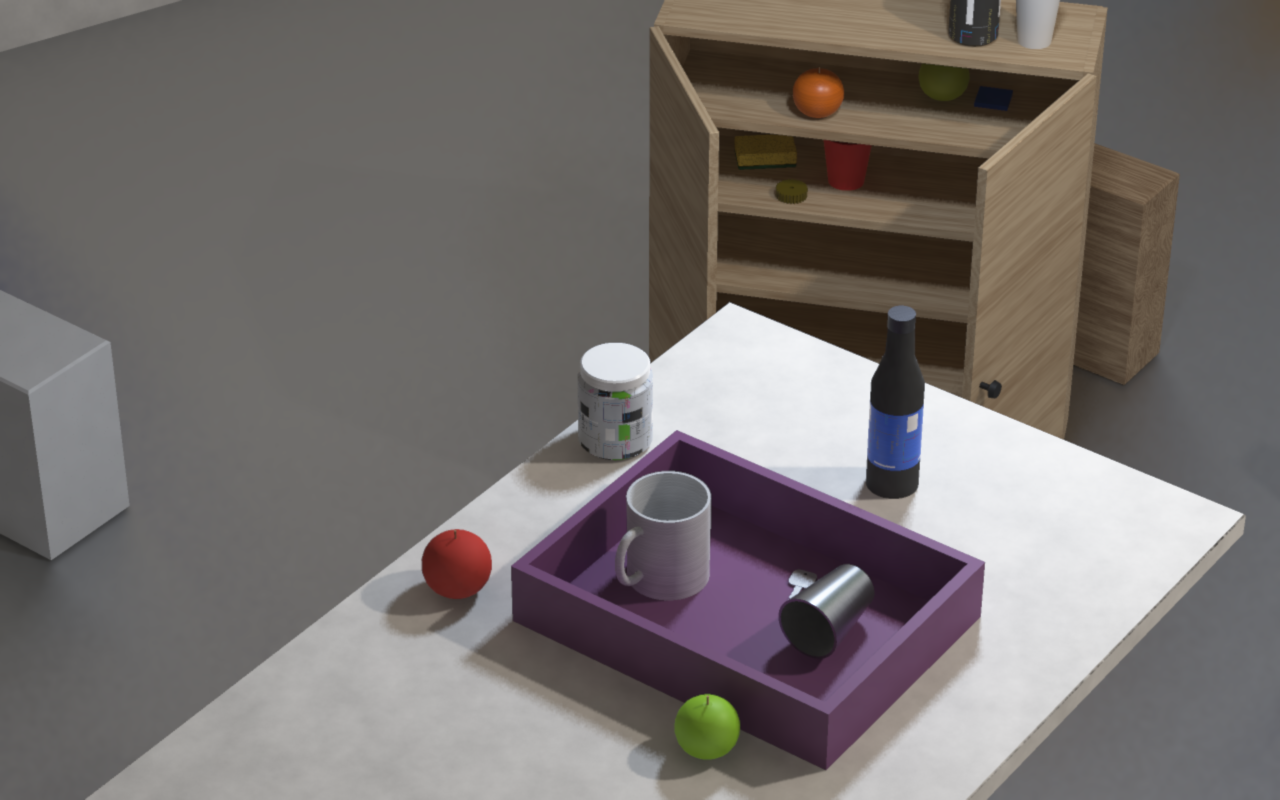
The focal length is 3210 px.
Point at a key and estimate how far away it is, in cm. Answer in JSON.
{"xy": [801, 580], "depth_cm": 346.8}
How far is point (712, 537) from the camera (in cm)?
353.4
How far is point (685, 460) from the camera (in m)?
3.571
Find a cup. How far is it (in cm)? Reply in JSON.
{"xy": [826, 611], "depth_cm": 332.6}
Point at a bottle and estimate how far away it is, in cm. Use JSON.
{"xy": [896, 412], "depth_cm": 352.6}
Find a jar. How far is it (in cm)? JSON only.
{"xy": [615, 401], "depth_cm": 359.9}
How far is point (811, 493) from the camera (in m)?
3.480
